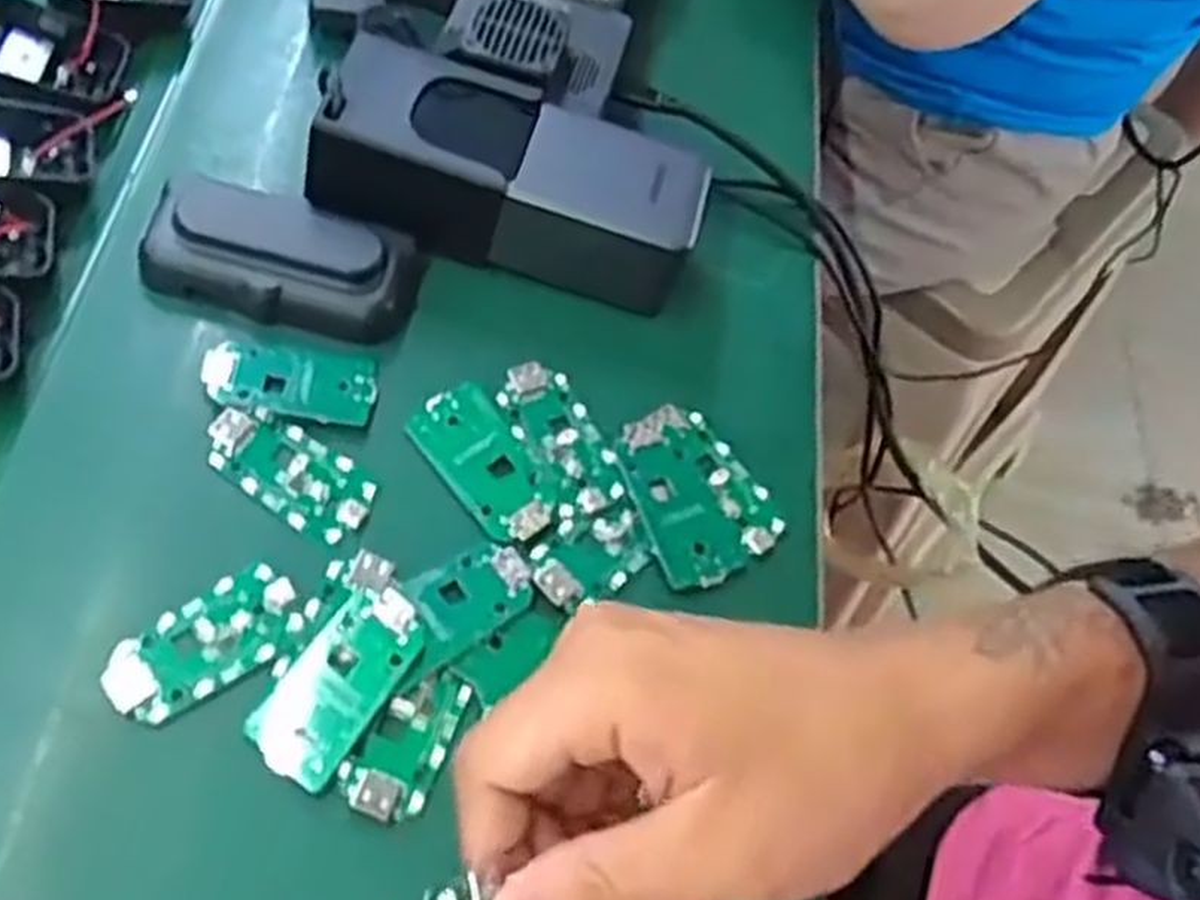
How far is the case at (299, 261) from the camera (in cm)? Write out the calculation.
Edges: (149, 223), (417, 297)
Real size ~ 11.0 cm
Apparent size = sqrt((417 - 149)**2 + (297 - 223)**2) = 278 px
Focal length ~ 1190 px
Distance = focal length * real size / apparent size = 1190 * 11.0 / 278 = 47.1 cm
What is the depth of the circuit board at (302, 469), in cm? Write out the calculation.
Edges: (209, 423), (368, 522)
Real size ~ 6.8 cm
Apparent size = sqrt((368 - 209)**2 + (522 - 423)**2) = 187 px
Distance = focal length * real size / apparent size = 1190 * 6.8 / 187 = 43.3 cm
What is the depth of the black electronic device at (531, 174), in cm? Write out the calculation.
Edges: (319, 111), (692, 250)
Real size ~ 16.3 cm
Apparent size = sqrt((692 - 319)**2 + (250 - 111)**2) = 398 px
Distance = focal length * real size / apparent size = 1190 * 16.3 / 398 = 48.7 cm
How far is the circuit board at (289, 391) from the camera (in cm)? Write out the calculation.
Edges: (198, 373), (378, 397)
Real size ~ 6.9 cm
Apparent size = sqrt((378 - 198)**2 + (397 - 373)**2) = 182 px
Distance = focal length * real size / apparent size = 1190 * 6.9 / 182 = 45.1 cm
